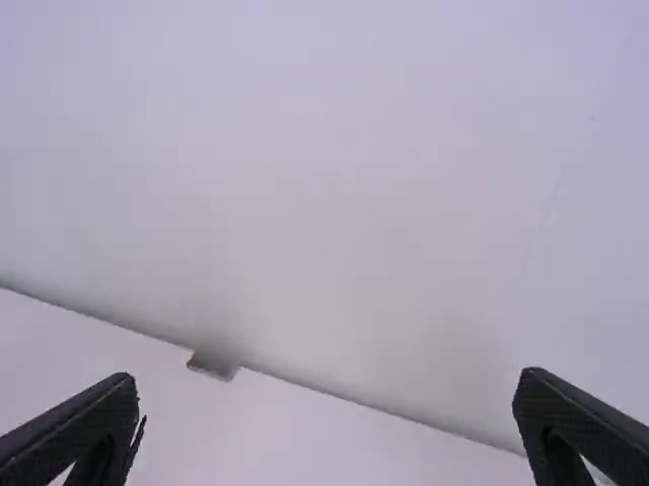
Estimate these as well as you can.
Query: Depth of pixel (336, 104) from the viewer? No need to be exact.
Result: 39 cm.
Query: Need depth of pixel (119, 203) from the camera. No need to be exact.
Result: 50 cm.
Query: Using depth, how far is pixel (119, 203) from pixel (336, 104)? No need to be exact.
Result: 31 cm.
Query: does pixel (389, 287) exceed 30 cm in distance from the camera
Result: Yes.
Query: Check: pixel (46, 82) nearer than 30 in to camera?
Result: Yes.
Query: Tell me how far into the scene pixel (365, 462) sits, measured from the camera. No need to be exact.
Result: 45 cm.
